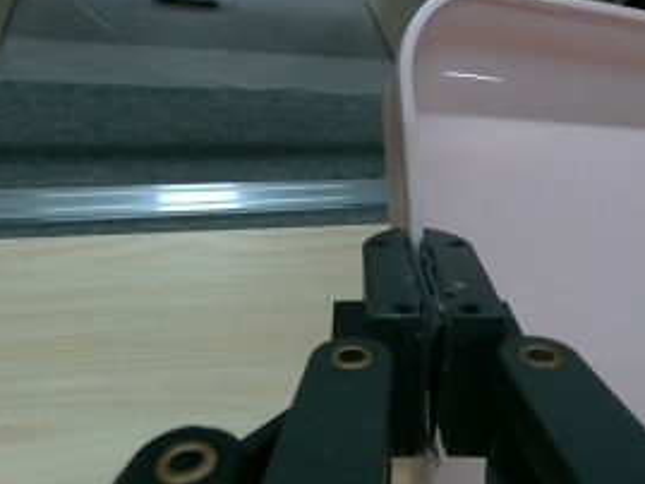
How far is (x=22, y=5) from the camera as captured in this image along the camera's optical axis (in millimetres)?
1582

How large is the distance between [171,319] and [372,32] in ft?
5.737

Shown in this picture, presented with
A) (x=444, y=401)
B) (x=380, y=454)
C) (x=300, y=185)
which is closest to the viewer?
(x=380, y=454)

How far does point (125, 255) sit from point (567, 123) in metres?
0.243

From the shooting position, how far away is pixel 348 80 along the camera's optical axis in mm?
1605

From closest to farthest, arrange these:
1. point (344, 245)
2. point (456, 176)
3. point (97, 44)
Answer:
point (456, 176) < point (344, 245) < point (97, 44)

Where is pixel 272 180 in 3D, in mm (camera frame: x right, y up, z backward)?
(-118, 148, -1278)

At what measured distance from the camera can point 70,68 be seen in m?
1.429

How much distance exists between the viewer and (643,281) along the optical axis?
18.1 cm

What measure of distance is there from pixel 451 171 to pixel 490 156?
0.055 feet

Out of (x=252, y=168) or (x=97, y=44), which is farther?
(x=97, y=44)

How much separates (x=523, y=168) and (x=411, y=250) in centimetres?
9.6

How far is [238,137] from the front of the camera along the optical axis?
1.359 metres

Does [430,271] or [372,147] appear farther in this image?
[372,147]

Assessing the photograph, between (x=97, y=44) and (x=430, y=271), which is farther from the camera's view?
(x=97, y=44)

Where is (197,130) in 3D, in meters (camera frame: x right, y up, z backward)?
(-0.312, 0.283, -1.352)

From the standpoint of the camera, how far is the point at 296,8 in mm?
1844

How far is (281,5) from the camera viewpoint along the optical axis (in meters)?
1.835

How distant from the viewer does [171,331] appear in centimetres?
28.2

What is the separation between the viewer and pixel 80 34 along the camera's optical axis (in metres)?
1.537

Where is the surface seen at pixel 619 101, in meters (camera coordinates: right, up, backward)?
(0.116, 0.055, -0.191)

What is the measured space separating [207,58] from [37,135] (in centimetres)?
52.8

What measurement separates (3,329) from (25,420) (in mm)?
51
